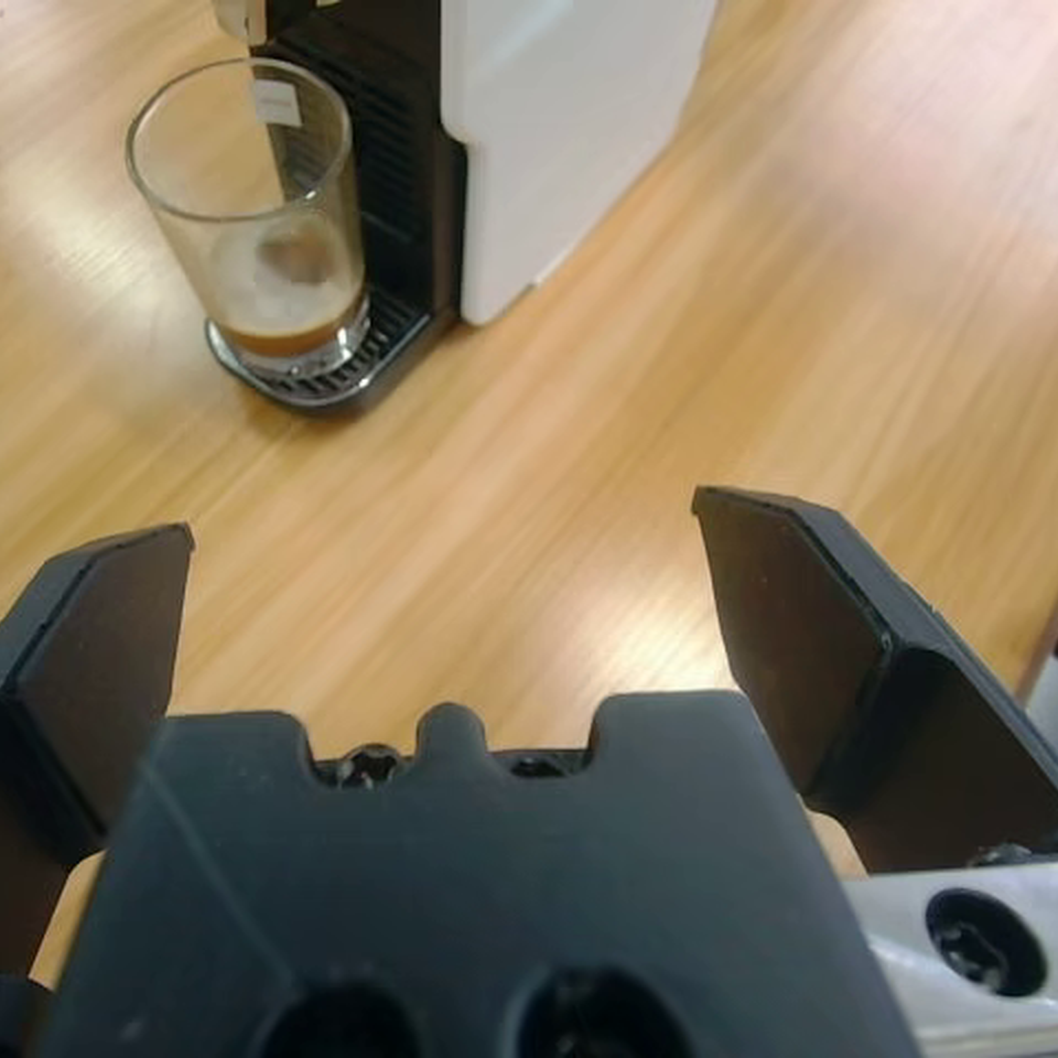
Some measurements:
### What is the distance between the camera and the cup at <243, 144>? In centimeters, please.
Maybe 23.8 cm.

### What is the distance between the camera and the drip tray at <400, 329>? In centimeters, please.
Maybe 27.9 cm.

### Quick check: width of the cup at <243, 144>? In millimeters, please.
I'd put it at 62 mm.

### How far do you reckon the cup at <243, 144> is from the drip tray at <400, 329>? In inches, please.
Roughly 3.4 in.

